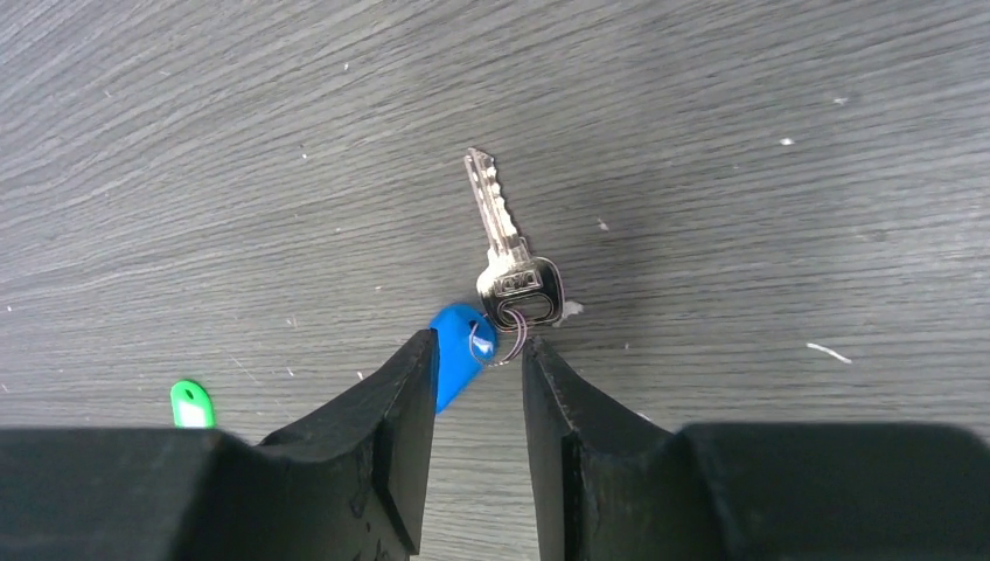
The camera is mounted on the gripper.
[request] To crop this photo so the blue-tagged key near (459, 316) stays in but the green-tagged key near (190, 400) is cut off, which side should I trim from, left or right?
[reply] left
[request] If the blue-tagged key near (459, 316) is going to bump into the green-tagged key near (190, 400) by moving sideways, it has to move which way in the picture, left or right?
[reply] left
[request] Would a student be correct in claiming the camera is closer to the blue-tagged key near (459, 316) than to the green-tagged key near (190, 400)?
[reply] yes
